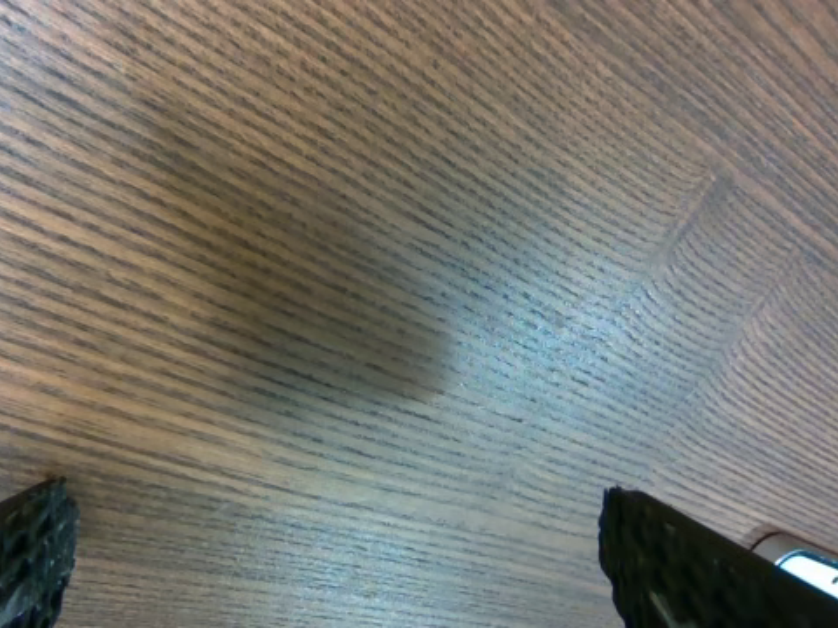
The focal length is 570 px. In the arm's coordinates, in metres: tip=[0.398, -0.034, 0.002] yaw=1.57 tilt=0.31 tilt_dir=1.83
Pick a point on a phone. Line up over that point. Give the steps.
Phone: at (821, 567)
Spot straight below the gripper: (316, 458)
Gap right in the image ≈ 0.162 m
Gap up in the image ≈ -0.070 m
Image right, in the arm's axes = (cos(yaw), sin(yaw)) = (cos(1.57), sin(1.57)) = (0.001, 1.000)
Image up, in the arm's axes = (-sin(yaw), cos(yaw)) = (-1.000, 0.001)
Move = gap right × image right + gap up × image up = 0.162 × (0.001, 1.000) + (-0.070) × (-1.000, 0.001) = (0.070, 0.162) m
Target = tip + move = (0.398, -0.034) + (0.070, 0.162) = (0.468, 0.128) m
Length of the move = √(0.070² + 0.162²) = 0.176 m
Lined up already (within 0.02 m)? 0.176 ≥ 0.02, so no
